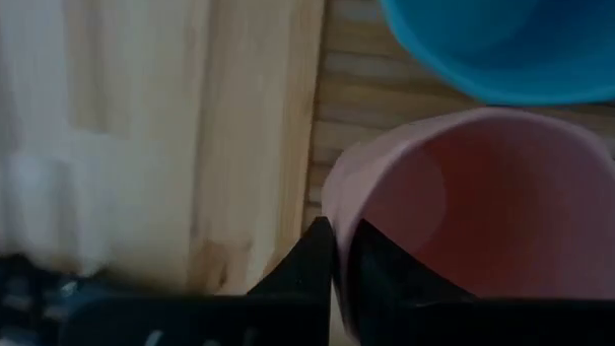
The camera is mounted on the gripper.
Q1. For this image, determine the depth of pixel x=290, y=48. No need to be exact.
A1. Roughly 18 cm.

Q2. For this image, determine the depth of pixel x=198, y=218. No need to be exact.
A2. Roughly 23 cm.

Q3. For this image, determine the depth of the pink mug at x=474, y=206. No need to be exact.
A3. Roughly 15 cm.

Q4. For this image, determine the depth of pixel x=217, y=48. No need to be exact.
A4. Roughly 19 cm.

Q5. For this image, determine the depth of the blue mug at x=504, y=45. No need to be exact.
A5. Roughly 15 cm.

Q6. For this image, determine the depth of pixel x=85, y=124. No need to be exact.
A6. Roughly 22 cm.

